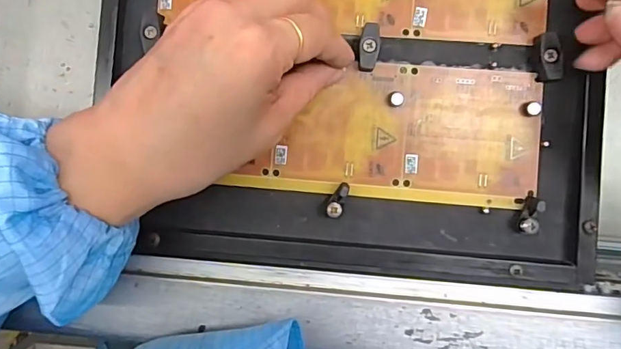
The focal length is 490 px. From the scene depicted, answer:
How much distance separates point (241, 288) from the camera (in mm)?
269

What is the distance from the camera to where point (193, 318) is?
27.1cm

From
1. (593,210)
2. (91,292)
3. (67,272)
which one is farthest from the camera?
(593,210)

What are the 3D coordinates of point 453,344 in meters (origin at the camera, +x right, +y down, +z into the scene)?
(0.074, 0.087, 0.265)

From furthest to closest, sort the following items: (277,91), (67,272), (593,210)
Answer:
(593,210) > (277,91) > (67,272)

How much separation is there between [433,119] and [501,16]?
6.7 cm

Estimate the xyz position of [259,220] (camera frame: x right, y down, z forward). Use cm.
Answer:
(-2.9, 2.5, 27.4)

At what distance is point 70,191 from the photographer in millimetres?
192

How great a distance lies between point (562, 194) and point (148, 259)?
227 mm

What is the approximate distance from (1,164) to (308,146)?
5.84 inches

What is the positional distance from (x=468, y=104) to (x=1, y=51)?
0.360 metres

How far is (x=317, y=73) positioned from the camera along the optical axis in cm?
24.2

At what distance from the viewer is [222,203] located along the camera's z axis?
272mm

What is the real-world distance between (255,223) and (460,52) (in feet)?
0.485

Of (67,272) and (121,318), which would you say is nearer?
(67,272)

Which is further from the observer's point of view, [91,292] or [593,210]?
[593,210]

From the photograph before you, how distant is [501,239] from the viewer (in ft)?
0.884

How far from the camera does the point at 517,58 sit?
0.262 metres

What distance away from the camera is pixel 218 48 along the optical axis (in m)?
0.180

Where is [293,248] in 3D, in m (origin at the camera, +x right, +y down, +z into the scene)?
(-0.009, 0.039, 0.265)

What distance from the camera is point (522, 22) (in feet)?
0.848

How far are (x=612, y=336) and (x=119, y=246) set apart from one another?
0.246 meters

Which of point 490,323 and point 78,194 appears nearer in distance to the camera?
point 78,194
